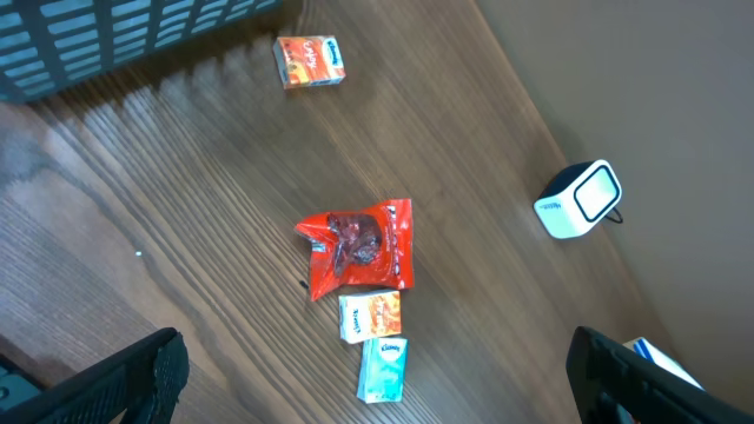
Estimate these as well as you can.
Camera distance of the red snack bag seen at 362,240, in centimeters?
Around 42.6 centimeters.

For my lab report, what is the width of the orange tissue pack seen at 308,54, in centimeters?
Around 7.5 centimeters.

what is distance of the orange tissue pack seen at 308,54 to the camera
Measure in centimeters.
Around 43.6 centimeters.

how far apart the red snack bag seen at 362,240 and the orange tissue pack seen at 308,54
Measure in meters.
Around 0.221 meters.

